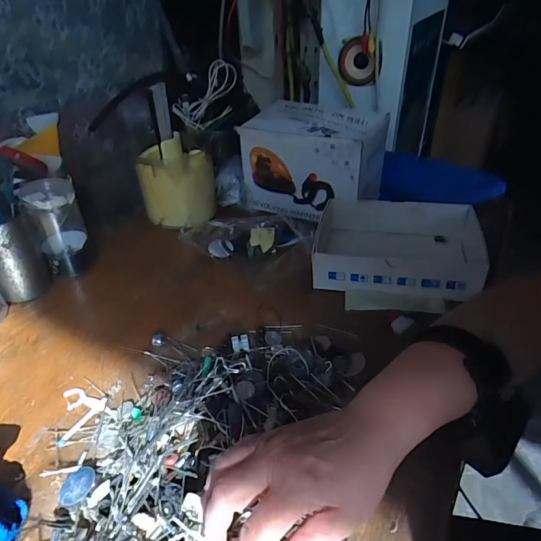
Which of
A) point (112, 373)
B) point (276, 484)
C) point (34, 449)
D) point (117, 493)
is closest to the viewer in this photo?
point (276, 484)

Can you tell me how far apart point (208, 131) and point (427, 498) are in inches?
23.43

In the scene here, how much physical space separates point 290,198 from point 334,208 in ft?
0.27

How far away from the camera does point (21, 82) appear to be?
61.5cm

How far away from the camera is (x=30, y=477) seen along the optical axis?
341 millimetres

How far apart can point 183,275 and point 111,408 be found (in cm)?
21.1

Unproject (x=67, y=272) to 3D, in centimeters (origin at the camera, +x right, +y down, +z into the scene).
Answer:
(-28.2, 0.3, 55.7)

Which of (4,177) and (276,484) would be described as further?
(4,177)

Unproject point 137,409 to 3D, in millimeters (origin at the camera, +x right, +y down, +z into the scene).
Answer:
(-126, 131, 378)

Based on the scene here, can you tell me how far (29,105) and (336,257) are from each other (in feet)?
1.78

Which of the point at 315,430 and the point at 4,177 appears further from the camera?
the point at 4,177

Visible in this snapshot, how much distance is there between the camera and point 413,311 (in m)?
0.47

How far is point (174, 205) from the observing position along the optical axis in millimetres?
637

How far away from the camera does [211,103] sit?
2.163ft

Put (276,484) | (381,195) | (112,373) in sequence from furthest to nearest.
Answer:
(381,195) → (112,373) → (276,484)

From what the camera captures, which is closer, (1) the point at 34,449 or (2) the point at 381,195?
(1) the point at 34,449

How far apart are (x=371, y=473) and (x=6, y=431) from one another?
0.34m

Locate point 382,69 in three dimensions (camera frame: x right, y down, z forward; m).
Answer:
(0.182, -0.329, 0.654)

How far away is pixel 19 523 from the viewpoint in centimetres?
30.3

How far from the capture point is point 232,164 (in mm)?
668

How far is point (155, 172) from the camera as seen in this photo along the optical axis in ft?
2.03

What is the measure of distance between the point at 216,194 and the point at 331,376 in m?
0.40

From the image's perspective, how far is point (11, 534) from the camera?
28.9 cm
